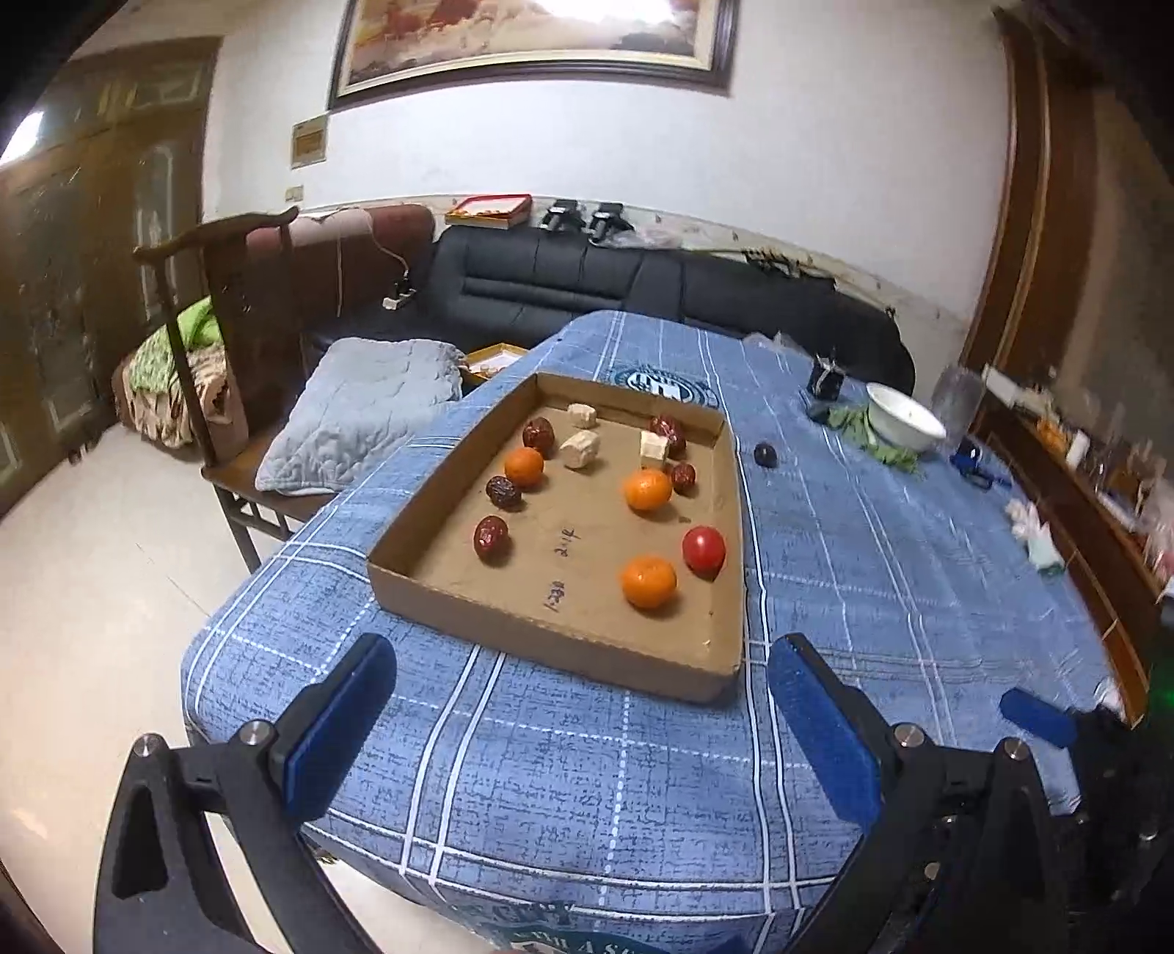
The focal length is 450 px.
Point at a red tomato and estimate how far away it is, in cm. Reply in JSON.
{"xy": [703, 550], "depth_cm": 28.6}
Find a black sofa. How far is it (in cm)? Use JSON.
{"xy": [661, 294], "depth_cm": 133.8}
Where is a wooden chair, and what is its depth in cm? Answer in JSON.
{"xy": [254, 321], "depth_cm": 73.7}
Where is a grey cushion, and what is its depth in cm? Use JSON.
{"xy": [360, 412], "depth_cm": 72.7}
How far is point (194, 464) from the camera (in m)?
1.397
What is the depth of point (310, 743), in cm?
6.1
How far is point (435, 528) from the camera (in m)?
0.290
